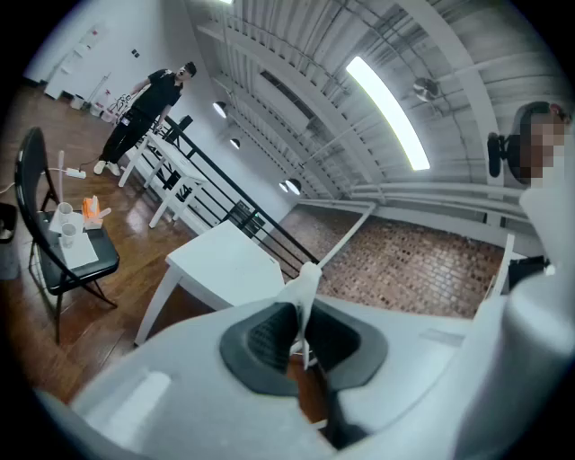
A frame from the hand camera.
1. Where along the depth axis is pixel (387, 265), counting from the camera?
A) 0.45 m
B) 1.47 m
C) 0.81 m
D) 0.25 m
B
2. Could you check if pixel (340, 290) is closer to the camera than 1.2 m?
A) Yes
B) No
B
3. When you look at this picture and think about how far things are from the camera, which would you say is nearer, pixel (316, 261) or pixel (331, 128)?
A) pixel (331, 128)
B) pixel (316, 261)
A
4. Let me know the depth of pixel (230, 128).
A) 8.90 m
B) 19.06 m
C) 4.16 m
C
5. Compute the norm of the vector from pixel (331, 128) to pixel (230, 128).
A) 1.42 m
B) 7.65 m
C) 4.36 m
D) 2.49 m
C
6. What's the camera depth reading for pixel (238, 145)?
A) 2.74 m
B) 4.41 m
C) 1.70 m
B
